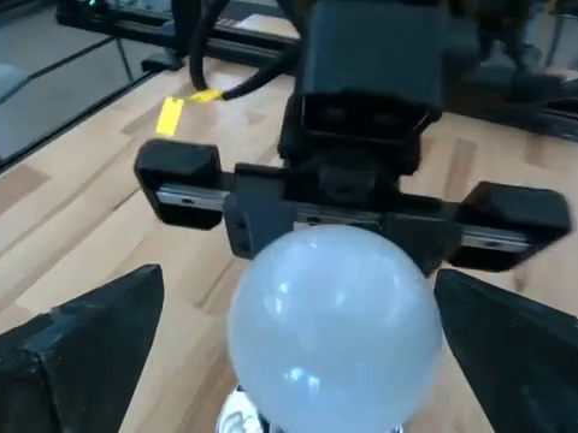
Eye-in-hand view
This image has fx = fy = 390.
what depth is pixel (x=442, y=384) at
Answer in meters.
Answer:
roughly 0.238 m
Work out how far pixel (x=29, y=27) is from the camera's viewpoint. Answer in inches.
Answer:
roughly 102.8 in
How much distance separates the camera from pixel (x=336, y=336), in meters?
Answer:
roughly 0.102 m
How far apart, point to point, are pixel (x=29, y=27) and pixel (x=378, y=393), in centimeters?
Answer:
roughly 341.1 cm
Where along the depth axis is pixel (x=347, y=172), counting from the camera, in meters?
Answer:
roughly 0.170 m
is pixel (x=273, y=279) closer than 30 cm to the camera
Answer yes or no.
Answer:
yes
